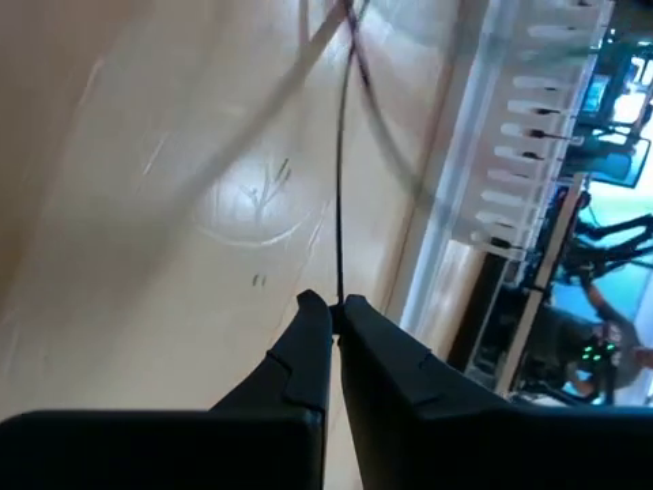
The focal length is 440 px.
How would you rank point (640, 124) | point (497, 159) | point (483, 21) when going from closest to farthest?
point (483, 21), point (497, 159), point (640, 124)

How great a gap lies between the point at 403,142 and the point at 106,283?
143 millimetres

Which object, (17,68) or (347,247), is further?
(347,247)

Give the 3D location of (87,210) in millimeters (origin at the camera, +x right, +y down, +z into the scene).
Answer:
(-45, -7, 80)

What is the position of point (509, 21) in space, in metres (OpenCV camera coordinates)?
(0.106, -0.130, 0.256)

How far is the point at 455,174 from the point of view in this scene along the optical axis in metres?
0.255

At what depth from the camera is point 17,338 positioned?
76 millimetres

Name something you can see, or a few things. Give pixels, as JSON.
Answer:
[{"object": "single thin dark wire", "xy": [340, 294]}]

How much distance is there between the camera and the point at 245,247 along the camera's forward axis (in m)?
0.124

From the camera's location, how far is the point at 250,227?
0.405ft

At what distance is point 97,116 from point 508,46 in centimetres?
25.8

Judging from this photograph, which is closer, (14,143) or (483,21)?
(14,143)

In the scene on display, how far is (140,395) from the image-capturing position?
4.22 inches

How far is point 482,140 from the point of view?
0.925ft

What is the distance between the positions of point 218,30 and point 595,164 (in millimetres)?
3409

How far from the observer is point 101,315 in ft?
0.295

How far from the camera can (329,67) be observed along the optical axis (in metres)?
0.131

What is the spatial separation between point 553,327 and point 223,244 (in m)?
2.216
